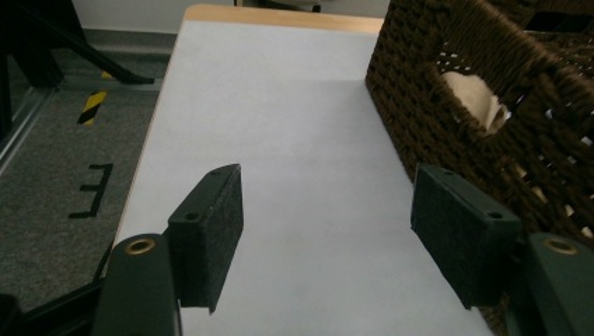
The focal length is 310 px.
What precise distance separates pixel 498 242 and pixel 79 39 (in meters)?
1.476

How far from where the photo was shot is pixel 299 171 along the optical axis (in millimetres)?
237

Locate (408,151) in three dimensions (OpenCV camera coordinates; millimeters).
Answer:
(90, -13, 246)

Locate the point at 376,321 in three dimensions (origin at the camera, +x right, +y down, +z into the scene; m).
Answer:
(0.045, 0.087, 0.172)

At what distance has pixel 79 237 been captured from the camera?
0.829 metres

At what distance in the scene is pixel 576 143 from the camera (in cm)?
12.8

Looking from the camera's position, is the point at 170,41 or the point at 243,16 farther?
the point at 170,41

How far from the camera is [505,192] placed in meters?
0.163

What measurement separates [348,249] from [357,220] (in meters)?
0.024

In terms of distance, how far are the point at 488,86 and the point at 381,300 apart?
0.136 metres

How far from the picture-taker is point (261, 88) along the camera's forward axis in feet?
0.992

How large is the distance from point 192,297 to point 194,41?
1.115ft

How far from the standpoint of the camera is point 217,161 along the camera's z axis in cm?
23.5

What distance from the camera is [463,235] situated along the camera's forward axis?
0.075 metres

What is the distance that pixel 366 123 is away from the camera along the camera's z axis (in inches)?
11.23

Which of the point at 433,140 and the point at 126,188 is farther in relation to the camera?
the point at 126,188

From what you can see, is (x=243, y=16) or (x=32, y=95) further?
(x=32, y=95)
